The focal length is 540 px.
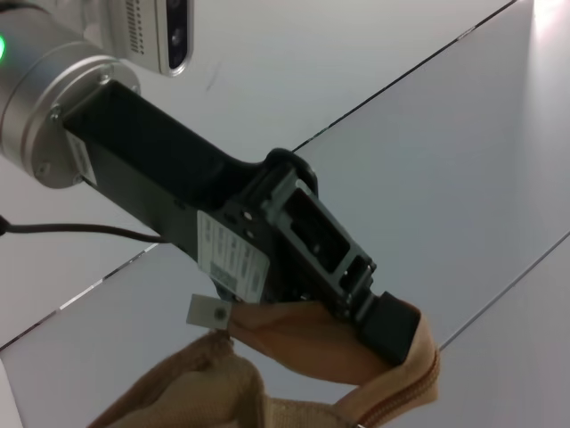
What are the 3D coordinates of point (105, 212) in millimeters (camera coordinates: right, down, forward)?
(-244, -3, 713)

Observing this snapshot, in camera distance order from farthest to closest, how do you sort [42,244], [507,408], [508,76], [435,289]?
1. [508,76]
2. [42,244]
3. [435,289]
4. [507,408]

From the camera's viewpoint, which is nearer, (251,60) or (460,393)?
(460,393)

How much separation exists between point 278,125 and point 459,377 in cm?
44.3

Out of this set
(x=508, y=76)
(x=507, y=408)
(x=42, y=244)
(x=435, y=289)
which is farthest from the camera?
(x=508, y=76)

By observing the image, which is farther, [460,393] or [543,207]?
[543,207]

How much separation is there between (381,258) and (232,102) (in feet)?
0.982

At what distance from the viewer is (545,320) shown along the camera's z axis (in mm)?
525

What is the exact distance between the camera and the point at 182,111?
2.332 feet

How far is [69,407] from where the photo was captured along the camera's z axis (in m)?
0.595

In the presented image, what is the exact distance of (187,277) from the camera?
692mm

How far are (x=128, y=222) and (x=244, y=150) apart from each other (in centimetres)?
19.1

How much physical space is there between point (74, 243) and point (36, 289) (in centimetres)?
7.5

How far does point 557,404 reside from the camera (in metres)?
0.467

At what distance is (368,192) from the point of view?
2.360ft

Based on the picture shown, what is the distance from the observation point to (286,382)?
21.52 inches

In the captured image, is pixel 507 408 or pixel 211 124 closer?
pixel 507 408

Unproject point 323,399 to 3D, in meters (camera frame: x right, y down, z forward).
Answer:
(0.032, 0.178, 0.524)

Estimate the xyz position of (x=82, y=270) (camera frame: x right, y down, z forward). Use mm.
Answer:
(-277, 73, 721)

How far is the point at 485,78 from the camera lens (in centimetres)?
83.4

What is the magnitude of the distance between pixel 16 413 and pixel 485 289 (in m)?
0.535

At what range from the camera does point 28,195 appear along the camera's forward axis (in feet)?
2.162

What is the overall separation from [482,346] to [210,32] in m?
0.488
